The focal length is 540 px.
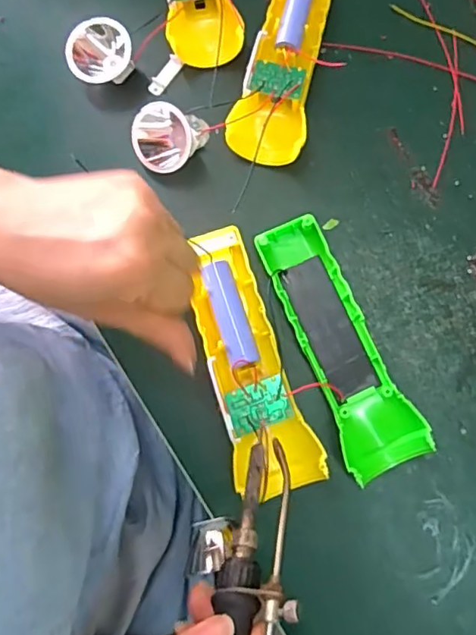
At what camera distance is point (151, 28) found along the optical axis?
360 millimetres

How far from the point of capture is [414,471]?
0.335m

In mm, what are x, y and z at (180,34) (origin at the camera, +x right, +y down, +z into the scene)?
(-38, -197, 359)

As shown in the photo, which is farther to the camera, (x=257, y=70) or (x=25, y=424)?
(x=257, y=70)

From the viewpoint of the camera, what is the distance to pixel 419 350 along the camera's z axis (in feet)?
1.128

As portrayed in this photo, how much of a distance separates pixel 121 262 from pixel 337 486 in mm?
196

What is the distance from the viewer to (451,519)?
33.1cm

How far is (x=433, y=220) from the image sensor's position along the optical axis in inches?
13.90

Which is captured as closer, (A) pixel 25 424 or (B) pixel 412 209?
(A) pixel 25 424

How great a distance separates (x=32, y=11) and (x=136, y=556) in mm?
385

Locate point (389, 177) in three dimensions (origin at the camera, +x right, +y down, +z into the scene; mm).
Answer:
(108, -100, 359)

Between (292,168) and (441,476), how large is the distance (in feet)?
0.731

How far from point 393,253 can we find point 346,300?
0.170 feet

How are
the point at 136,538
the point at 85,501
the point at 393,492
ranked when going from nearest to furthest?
the point at 85,501, the point at 393,492, the point at 136,538

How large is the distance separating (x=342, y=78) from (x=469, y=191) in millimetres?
125

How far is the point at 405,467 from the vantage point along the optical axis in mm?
335

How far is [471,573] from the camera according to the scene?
1.072ft

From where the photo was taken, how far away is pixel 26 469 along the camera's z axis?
0.797 feet

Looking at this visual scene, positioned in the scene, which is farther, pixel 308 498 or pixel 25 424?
pixel 308 498

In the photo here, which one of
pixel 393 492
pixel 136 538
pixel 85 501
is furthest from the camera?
pixel 136 538

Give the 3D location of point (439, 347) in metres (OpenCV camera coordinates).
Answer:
(0.134, 0.019, 0.343)

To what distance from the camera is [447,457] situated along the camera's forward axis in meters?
0.334

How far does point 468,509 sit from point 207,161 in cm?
28.3
